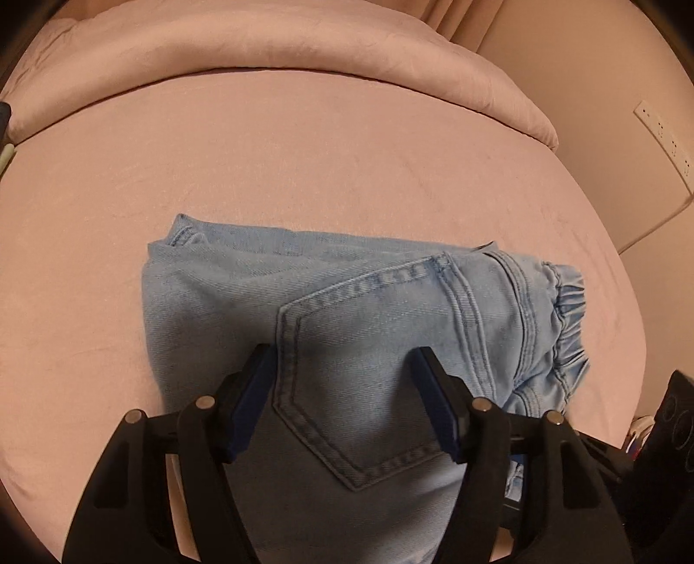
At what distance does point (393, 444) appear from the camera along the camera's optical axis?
3.97 inches

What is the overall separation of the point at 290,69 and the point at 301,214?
0.245 metres

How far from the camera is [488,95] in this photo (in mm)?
354

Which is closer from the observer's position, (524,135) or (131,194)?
(131,194)

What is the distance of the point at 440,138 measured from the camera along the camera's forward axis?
256 mm

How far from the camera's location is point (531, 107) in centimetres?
40.4

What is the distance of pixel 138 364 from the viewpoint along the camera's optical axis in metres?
0.100

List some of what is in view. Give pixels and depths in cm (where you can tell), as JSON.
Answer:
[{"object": "bed", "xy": [304, 165], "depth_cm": 17.7}, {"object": "wall socket", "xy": [662, 136]}, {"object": "rolled pink duvet", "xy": [269, 47]}]

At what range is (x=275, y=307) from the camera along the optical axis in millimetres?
110

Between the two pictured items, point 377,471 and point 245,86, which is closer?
point 377,471

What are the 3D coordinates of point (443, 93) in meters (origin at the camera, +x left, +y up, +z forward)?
(-0.157, 0.309, 0.332)

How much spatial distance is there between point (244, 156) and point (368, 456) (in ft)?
0.649

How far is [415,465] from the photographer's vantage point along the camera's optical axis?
0.097 metres

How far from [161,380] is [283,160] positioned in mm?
159

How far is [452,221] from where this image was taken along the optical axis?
7.80 inches

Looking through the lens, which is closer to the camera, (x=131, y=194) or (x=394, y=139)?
(x=131, y=194)

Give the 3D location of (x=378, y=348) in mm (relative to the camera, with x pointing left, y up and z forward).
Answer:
(-13, -26, 110)

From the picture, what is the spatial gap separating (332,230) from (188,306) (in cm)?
9.4
